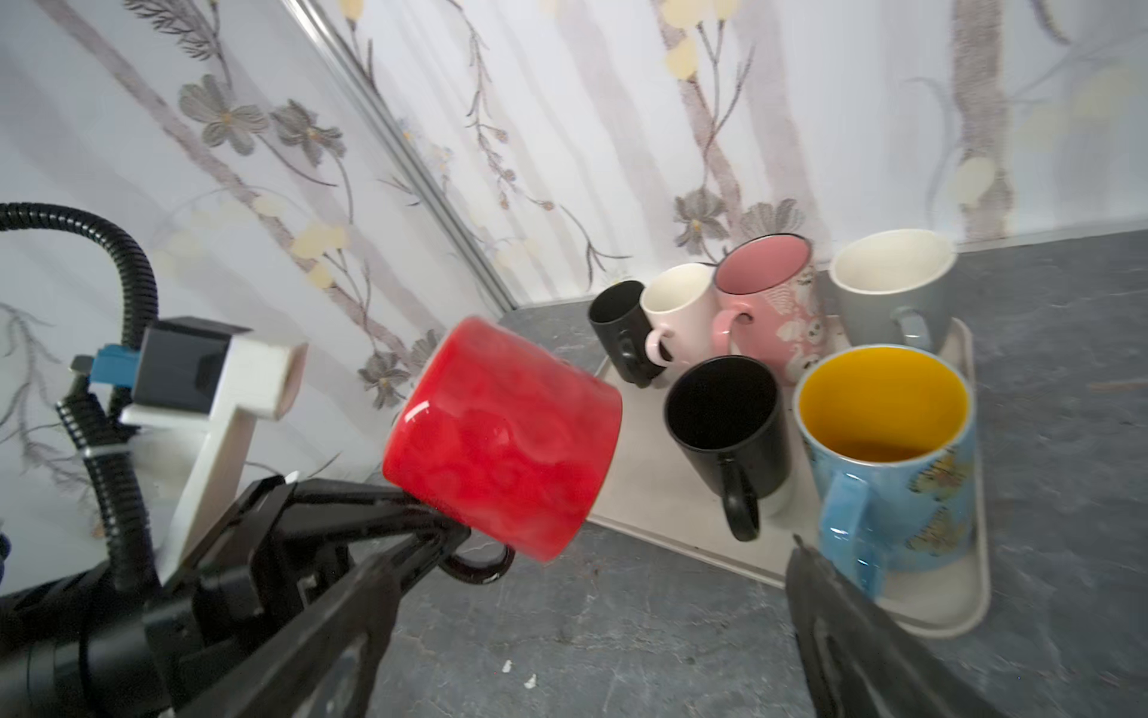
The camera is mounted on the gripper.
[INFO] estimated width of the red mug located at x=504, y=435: 0.08 m
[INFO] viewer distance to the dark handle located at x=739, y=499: 0.26 m
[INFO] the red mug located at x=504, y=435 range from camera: 0.16 m
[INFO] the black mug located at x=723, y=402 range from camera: 0.35 m
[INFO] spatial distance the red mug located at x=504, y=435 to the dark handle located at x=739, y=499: 0.17 m
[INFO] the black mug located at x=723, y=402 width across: 0.07 m
